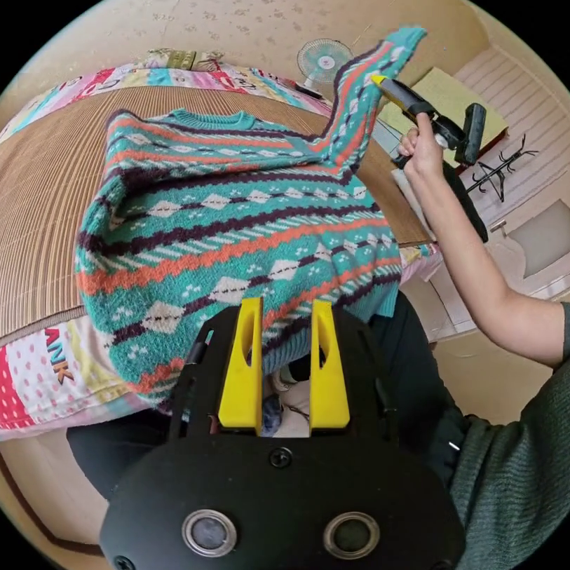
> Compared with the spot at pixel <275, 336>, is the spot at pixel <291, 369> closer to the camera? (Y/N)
N.
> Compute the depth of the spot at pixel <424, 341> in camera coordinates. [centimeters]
~47.5 cm.
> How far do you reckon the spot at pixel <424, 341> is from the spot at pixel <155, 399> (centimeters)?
~63.3 cm.
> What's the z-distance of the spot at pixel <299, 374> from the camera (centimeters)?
~77.6 cm.
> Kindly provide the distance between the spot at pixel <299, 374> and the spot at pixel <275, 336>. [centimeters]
~60.5 cm.
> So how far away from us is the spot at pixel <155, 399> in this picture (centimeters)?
~17.8 cm.
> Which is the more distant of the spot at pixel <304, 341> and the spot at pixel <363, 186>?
The spot at pixel <363, 186>.
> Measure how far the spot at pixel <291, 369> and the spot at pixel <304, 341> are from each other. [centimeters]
~58.9 cm.
